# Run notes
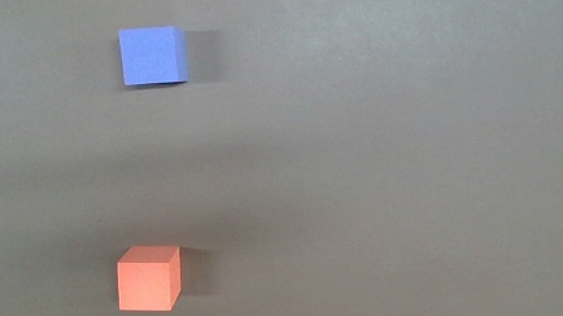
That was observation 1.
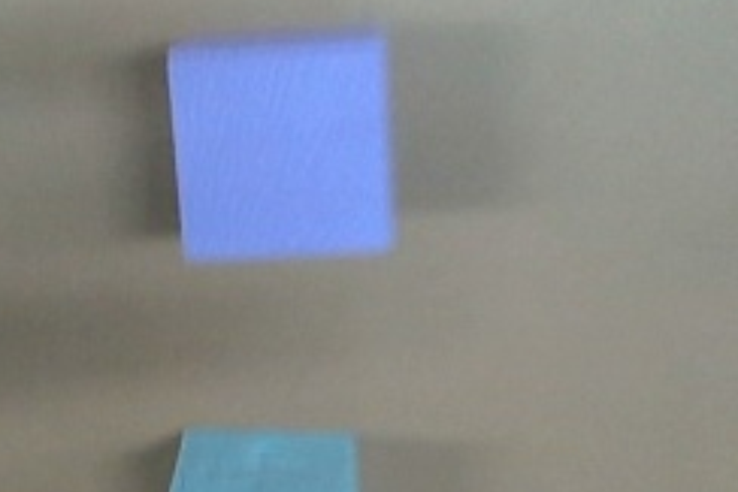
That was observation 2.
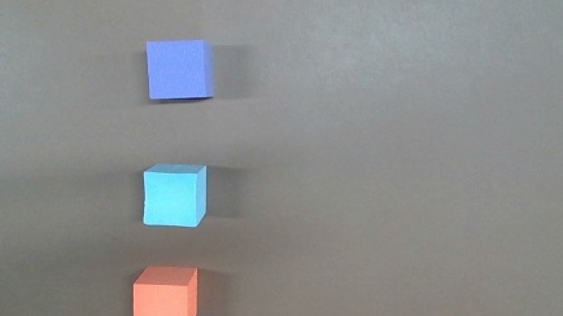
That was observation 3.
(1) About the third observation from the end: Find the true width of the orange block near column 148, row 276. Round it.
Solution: Maybe 8 cm.
